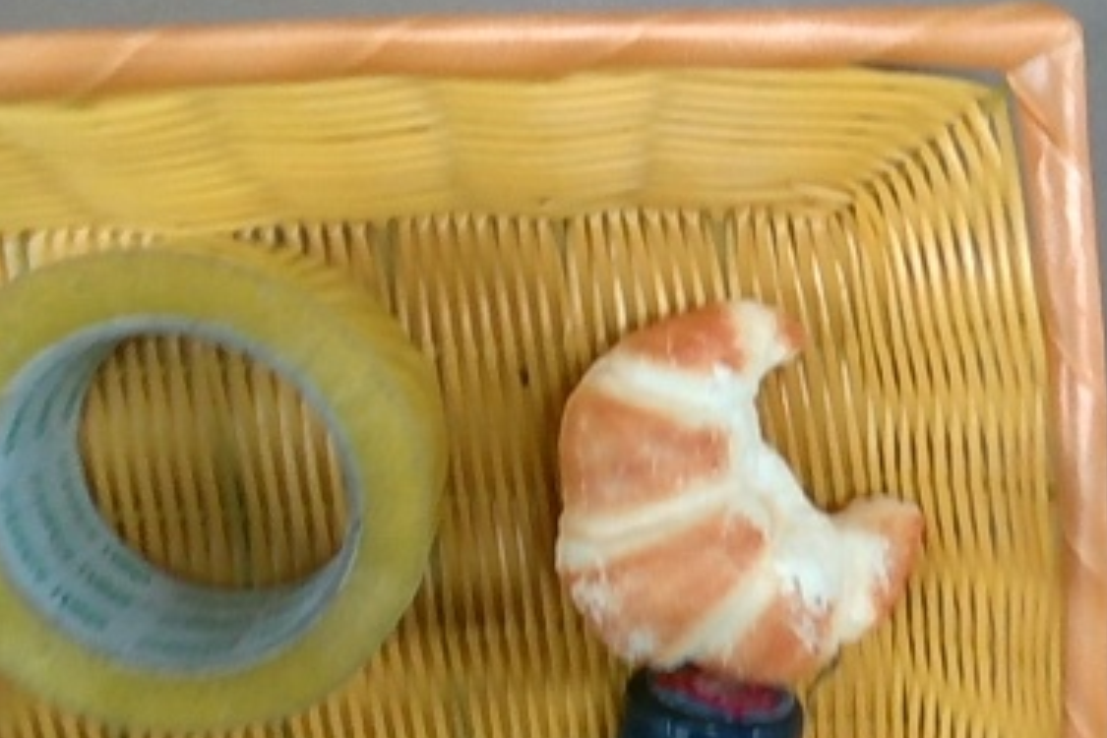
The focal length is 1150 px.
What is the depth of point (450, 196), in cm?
27.7
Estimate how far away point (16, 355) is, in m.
0.24
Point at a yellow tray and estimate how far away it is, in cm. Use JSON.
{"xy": [538, 181], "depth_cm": 26.7}
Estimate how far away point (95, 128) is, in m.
0.23
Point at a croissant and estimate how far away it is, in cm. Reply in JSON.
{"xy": [695, 556], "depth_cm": 26.7}
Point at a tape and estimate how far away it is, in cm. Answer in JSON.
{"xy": [13, 550], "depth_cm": 25.3}
